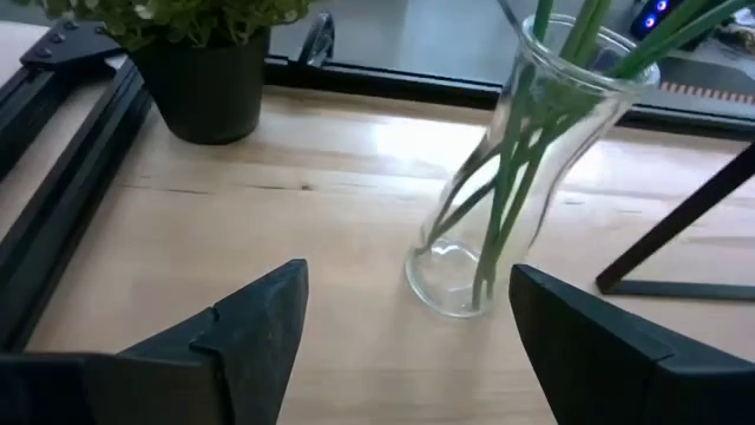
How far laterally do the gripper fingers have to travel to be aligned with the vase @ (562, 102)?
4.8cm right
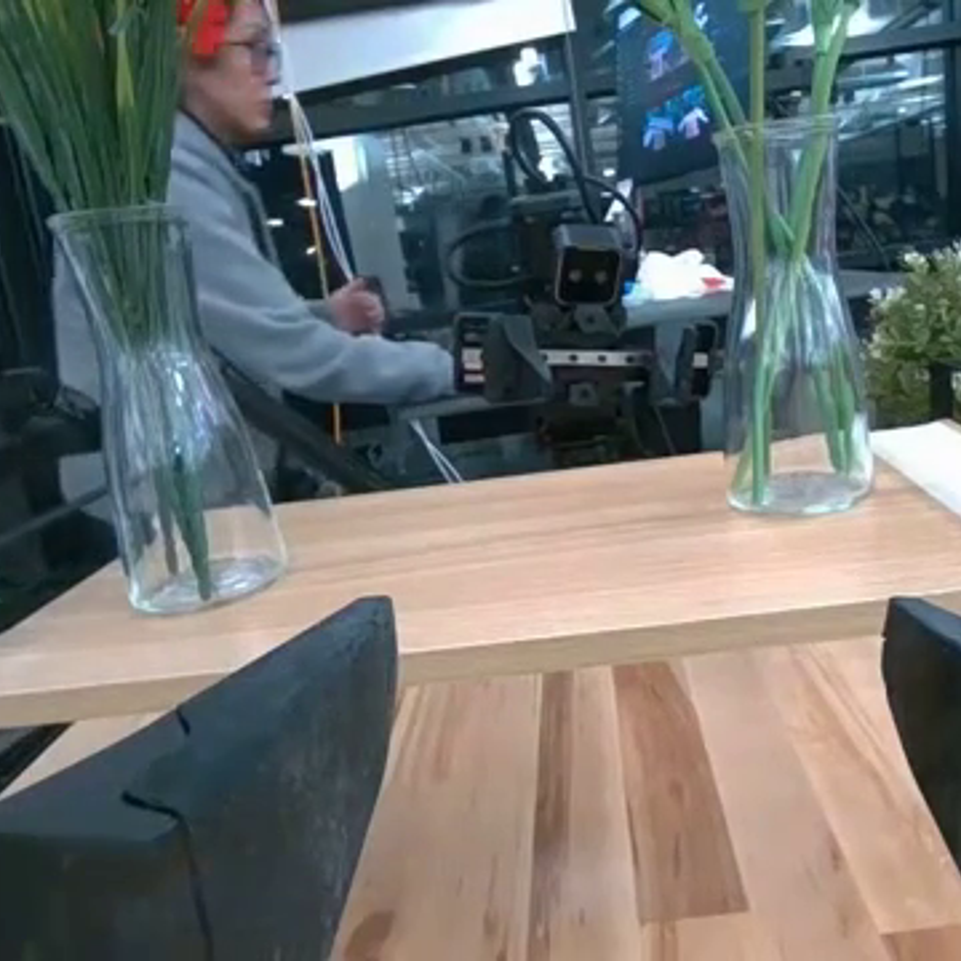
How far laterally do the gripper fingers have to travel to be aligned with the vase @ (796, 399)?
7.4cm right
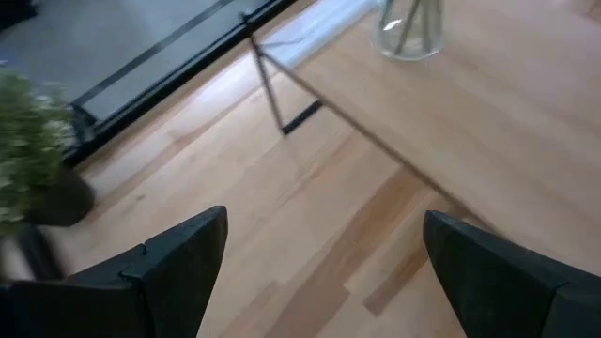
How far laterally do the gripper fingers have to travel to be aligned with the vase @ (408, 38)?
7.3cm right
